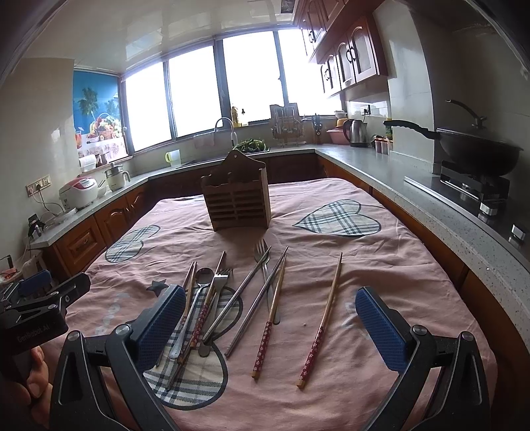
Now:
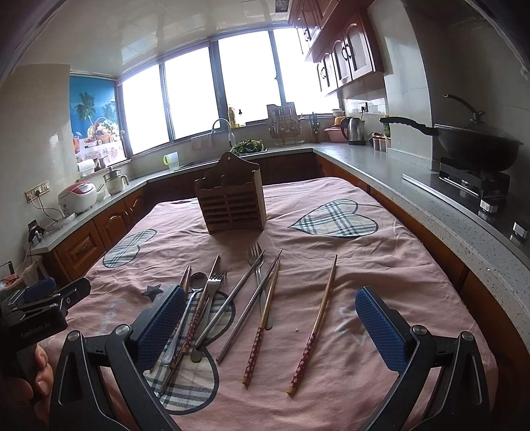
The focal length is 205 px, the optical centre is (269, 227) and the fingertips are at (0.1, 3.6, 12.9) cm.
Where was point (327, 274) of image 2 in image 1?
[333, 270]
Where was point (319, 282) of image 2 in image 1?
[325, 278]
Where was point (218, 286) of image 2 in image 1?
[225, 281]
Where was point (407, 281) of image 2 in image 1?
[410, 278]
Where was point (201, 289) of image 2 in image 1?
[207, 285]
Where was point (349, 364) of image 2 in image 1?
[357, 357]
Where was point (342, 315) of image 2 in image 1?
[348, 310]
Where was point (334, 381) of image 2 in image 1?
[343, 373]
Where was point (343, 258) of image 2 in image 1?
[348, 255]
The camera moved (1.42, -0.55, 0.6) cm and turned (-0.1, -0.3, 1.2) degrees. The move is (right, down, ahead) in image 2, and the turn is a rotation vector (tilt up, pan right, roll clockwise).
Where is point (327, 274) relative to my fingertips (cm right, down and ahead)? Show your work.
In image 1: (333, 270)
Lens distortion: small
Without the rotation = (333, 270) rotated by (0.1, 0.3, -1.2) degrees = (335, 268)
Shift in x = 335 - 327 = 8 px, too small to triangulate
Depth by eye: about 28.9 cm
Right of the camera: about 8.7 cm
Down from the camera: about 6.9 cm
From the fingertips = (right, down, depth) - fingertips = (8.7, 6.9, 28.9) - (0.1, 3.6, 12.9) = (8.6, 3.3, 16.0) cm
Between the fingers? no
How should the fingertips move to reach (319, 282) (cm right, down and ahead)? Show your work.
In image 1: (325, 278)
Lens distortion: small
Without the rotation = (325, 278) rotated by (0.1, 0.3, -1.2) degrees = (327, 276)
Shift in x = 327 - 319 = 8 px, too small to triangulate
Depth by eye: about 27.8 cm
Right of the camera: about 7.2 cm
Down from the camera: about 7.8 cm
From the fingertips = (right, down, depth) - fingertips = (7.2, 7.8, 27.8) - (0.1, 3.6, 12.9) = (7.1, 4.2, 14.9) cm
Between the fingers? no
